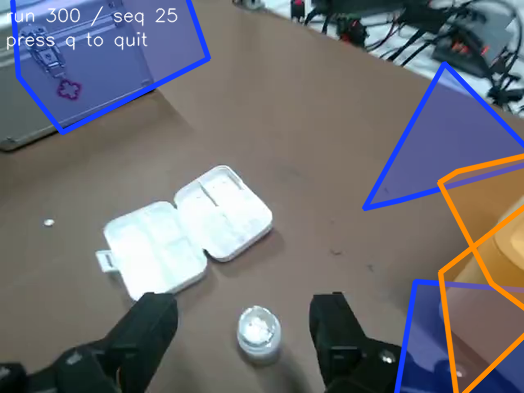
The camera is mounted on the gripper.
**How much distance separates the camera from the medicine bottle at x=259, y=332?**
around 0.227 m

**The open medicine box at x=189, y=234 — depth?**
around 0.328 m

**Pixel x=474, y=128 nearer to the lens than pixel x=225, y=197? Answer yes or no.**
no

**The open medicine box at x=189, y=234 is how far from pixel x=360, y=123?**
around 0.279 m

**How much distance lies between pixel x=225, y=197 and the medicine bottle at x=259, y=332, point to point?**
around 0.164 m

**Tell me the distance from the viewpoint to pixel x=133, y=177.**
around 0.411 m

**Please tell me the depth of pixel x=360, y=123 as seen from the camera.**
around 0.439 m

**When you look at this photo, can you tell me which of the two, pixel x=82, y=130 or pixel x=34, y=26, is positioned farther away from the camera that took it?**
pixel x=82, y=130

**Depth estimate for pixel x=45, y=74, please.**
around 0.430 m

